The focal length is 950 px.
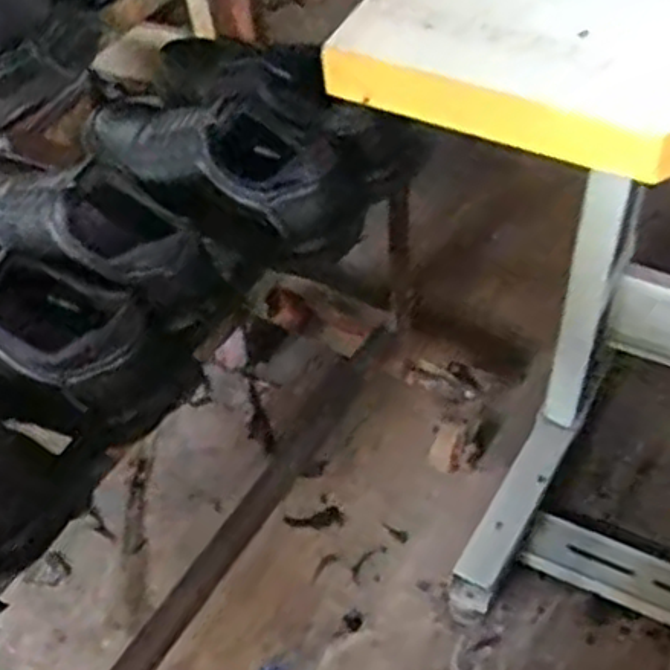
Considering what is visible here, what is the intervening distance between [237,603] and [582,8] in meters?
0.82

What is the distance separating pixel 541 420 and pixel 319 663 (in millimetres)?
427

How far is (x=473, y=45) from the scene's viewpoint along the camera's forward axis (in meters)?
0.63

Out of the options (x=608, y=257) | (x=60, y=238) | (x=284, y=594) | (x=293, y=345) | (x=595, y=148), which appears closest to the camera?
(x=595, y=148)

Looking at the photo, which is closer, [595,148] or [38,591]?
[595,148]

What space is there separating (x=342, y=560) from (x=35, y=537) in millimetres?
675

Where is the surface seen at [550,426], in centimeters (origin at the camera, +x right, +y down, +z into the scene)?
(28.8, 12.3, 126.0)

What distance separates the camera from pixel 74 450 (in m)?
0.70

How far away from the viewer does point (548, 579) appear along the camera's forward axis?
3.859ft

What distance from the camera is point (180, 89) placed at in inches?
40.33

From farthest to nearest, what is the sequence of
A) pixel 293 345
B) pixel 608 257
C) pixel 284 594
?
pixel 293 345, pixel 284 594, pixel 608 257

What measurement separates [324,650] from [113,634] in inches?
10.35

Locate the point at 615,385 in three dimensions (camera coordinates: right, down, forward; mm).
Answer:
(368, 67, 1235)

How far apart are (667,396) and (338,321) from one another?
1.484 feet

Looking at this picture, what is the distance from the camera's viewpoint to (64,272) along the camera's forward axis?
2.450 feet

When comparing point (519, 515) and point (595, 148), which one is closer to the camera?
point (595, 148)

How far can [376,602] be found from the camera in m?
1.20

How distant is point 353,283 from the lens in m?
1.26

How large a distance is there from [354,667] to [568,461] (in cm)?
39.7

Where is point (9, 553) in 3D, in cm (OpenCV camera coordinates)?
(-20.8, 14.0, 61.5)

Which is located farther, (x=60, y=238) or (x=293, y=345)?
(x=293, y=345)

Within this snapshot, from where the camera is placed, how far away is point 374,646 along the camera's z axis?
45.61 inches

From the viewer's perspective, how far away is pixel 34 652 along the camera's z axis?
3.878ft
